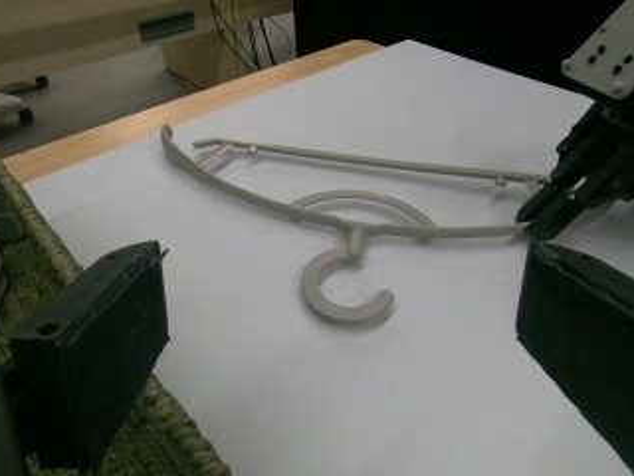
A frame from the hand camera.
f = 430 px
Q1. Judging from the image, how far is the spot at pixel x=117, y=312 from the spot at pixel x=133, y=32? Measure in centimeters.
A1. 158.2

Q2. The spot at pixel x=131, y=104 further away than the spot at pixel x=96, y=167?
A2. yes

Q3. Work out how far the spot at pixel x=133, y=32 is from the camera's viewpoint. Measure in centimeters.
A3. 138.0

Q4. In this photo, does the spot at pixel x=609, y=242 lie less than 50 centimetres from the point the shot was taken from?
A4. yes

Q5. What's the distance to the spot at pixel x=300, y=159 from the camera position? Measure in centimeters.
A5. 42.6

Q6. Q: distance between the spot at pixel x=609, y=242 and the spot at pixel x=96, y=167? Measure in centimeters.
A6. 45.2

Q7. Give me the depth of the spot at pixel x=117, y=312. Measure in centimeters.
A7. 7.4

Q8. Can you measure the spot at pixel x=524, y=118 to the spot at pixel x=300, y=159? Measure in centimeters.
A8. 27.6

